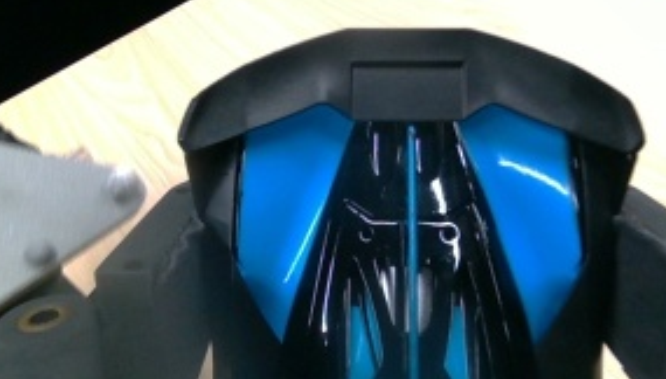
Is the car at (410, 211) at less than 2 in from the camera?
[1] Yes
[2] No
2
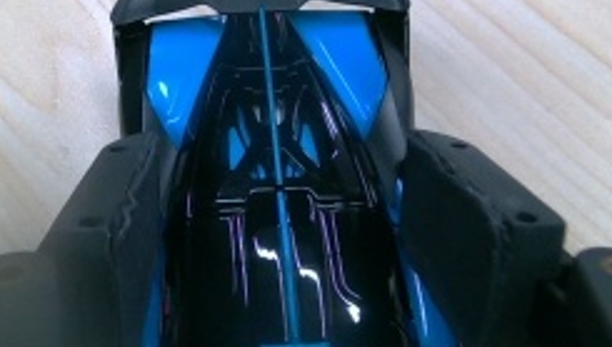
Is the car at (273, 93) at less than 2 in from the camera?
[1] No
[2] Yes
1
